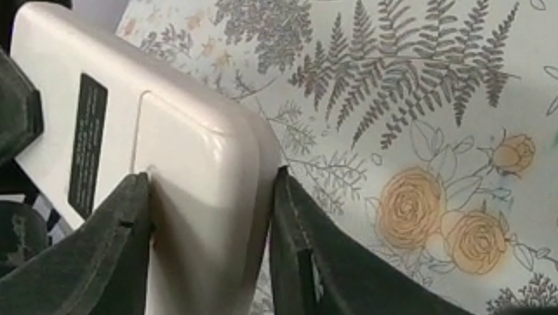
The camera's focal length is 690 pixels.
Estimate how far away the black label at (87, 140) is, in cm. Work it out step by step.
Actual size ≈ 3.5 cm
Opposite edges: (80, 214), (94, 81)
Size in pixels = √((94 - 80)² + (214 - 81)²) = 134 px
Depth = focal length × actual size / size in pixels = 690 × 3.5 / 134 = 18.0 cm
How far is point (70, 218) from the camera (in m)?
0.183
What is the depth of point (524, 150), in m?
0.279
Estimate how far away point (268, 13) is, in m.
0.480
